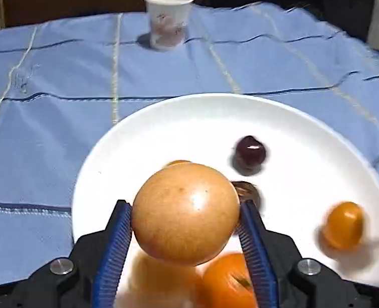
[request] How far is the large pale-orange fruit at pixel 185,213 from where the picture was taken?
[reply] 0.108 m
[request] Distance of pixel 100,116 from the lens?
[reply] 0.335 m
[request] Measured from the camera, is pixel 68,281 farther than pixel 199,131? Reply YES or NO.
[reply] NO
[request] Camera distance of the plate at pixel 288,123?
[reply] 0.306 m
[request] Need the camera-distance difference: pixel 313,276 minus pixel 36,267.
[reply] -0.128 m
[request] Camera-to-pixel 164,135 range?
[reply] 0.287 m
